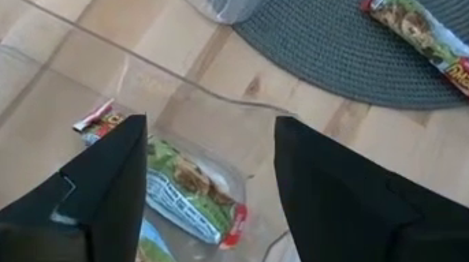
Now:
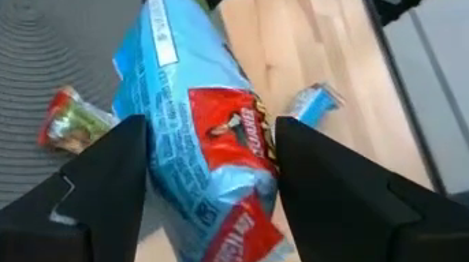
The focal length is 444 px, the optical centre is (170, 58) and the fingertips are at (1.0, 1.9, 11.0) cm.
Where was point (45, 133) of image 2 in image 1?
[369, 2]
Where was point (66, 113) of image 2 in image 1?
out of view
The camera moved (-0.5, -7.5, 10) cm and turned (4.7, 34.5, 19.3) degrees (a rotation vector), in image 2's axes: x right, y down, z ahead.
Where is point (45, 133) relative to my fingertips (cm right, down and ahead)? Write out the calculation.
In image 1: (369, 2)
Lens distortion: small
With the camera's turn undone = (369, 2) rotated by (-4.7, -34.5, -19.3) degrees = (72, 27)
Shift in y = 27 − 133 = -106 px
Pixels from centre = 27 − 58 = -31 px
Depth = (focal length × move down − pixels from centre × move ahead) / shift = (444 × (-7.5) − (-31) × 10) / (-106) = (-3330 − (-310)) / (-106) = -3020 / (-106) = 28.5 cm
Right of the camera = (x − centre x) × depth / focal length = (45 − 170) × 28.5 / 444 = -8.0 cm
Down from the camera = (y − centre y) × depth / focal length = (133 − 58) × 28.5 / 444 = 4.8 cm
Offset = (right, down, depth) − fingertips = (-8.0, 4.8, 28.5) − (1.0, 1.9, 11.0) = (-9.0, 2.9, 17.5) cm
Is that point where the fingertips would close? no
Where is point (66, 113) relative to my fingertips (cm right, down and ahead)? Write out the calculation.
In image 1: out of view, so can't triangulate
Depth ≈ 28.5 cm
Right of the camera = (x − centre x) × depth / focal length = (66 − 170) × 28.5 / 444 = -6.7 cm
Down from the camera = (y − centre y) × depth / focal length = (113 − 58) × 28.5 / 444 = 3.5 cm
Offset = (right, down, depth) − fingertips = (-6.7, 3.5, 28.5) − (1.0, 1.9, 11.0) = (-7.7, 1.6, 17.5) cm
Is that point where the fingertips would close? no
